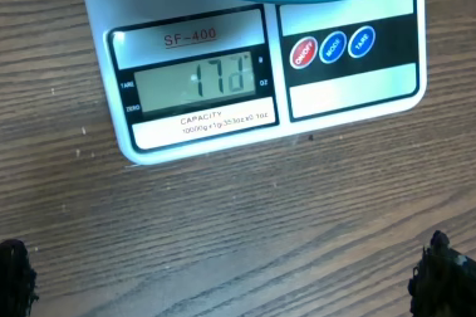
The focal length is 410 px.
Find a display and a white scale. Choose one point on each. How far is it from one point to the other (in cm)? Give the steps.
Display: at (210, 79), depth ≈ 18.4 cm
White scale: at (235, 73), depth ≈ 18.5 cm
Difference in the image plane ≈ 1.2 cm
Depth difference = 18.5 − 18.4 = 0.1 cm
Distance = √(difference in the image plane² + depth difference²) = √(1.2² + 0.1²) = 1.2 cm
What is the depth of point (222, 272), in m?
0.214
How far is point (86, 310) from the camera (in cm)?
20.5
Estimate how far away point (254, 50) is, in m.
0.184
